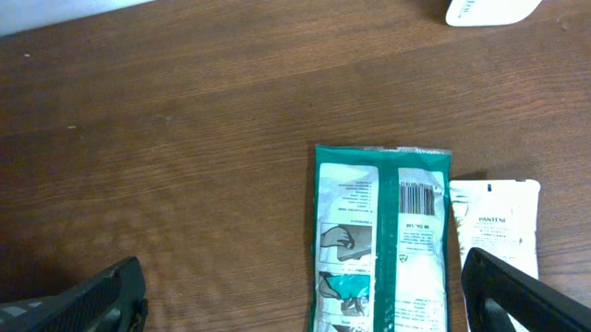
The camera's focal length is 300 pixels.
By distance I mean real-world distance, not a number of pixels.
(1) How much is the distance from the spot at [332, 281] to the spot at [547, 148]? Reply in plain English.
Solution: From the spot at [332, 281] to the spot at [547, 148] it is 10.5 in.
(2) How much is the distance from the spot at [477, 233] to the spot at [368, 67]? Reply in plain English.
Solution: From the spot at [477, 233] to the spot at [368, 67] it is 8.3 in.
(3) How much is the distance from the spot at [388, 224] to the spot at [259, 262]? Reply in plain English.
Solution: From the spot at [388, 224] to the spot at [259, 262] it is 5.6 in.
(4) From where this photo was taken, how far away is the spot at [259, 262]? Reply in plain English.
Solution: In camera coordinates, the spot at [259, 262] has a depth of 12.7 in.
